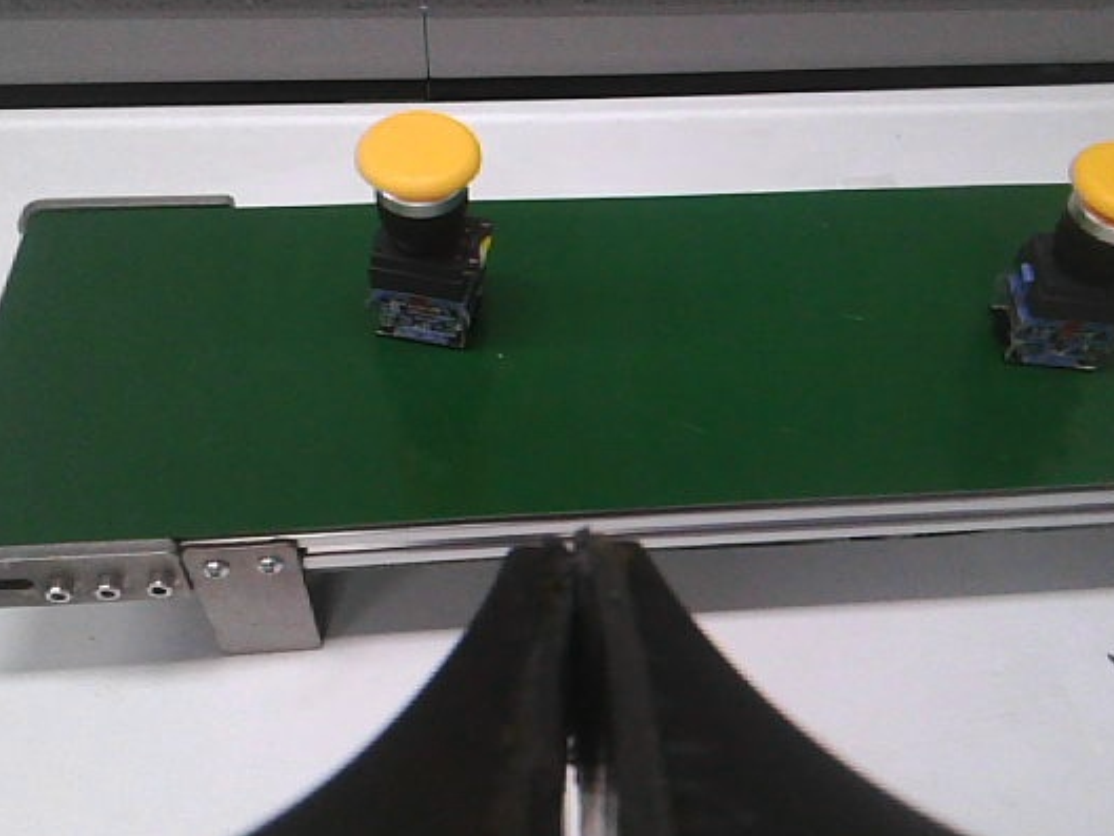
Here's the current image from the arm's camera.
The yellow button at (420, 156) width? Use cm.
3.8 cm
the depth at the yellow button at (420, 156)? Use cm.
31.9 cm
